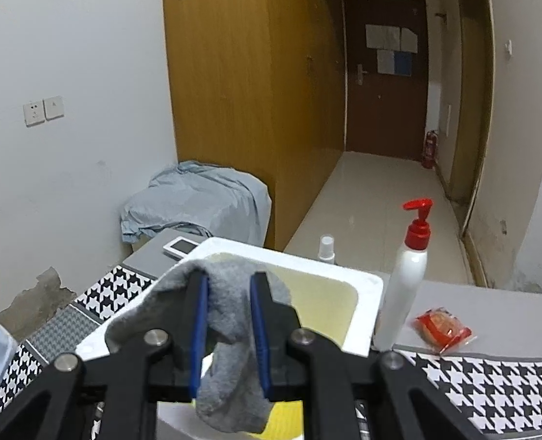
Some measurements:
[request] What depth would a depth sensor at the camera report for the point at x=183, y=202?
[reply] 50.1 inches or so.
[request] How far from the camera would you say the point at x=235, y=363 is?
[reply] That's 4.3 inches.
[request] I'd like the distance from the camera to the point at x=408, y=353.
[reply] Looks like 13.3 inches.
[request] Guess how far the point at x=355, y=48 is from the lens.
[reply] It's roughly 122.0 inches from the lens.
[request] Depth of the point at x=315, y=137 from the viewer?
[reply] That's 85.3 inches.
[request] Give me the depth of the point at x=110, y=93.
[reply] Depth: 42.2 inches.
